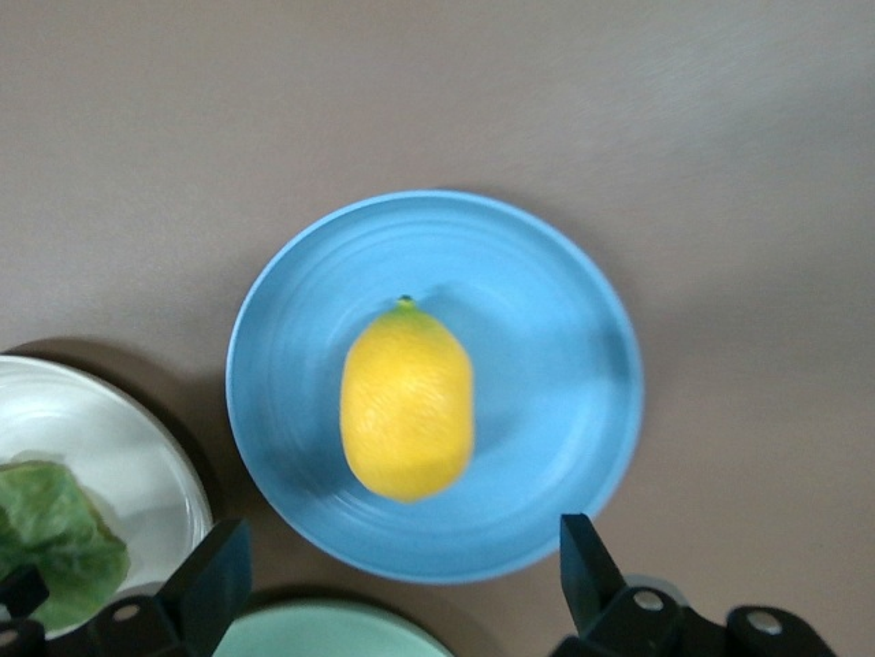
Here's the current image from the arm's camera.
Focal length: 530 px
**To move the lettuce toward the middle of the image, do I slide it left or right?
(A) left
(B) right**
(B) right

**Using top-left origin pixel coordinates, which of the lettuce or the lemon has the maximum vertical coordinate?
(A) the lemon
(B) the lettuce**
(B) the lettuce

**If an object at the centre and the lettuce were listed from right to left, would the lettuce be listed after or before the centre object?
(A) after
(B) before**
(A) after

